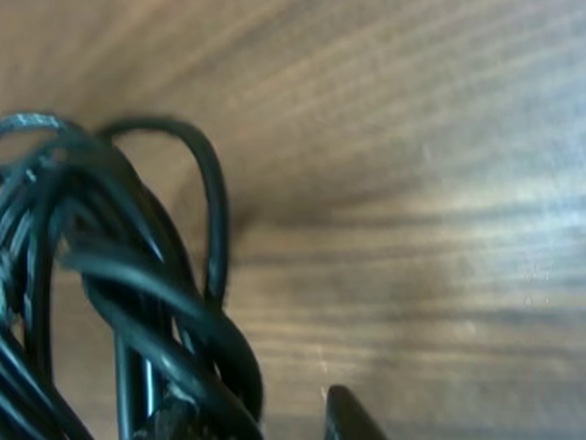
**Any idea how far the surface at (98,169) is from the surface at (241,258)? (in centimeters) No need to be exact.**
10 cm

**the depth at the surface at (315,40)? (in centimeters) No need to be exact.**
21 cm

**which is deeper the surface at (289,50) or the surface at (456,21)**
the surface at (289,50)

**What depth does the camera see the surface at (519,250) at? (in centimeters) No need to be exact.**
17 cm

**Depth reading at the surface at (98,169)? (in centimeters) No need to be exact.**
13 cm

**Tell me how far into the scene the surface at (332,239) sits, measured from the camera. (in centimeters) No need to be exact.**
20 cm

